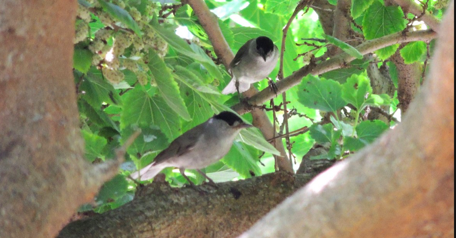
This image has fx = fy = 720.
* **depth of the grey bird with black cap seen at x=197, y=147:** 0.814 meters
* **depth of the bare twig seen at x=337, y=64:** 0.841 meters
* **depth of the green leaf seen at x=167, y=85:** 0.685 meters
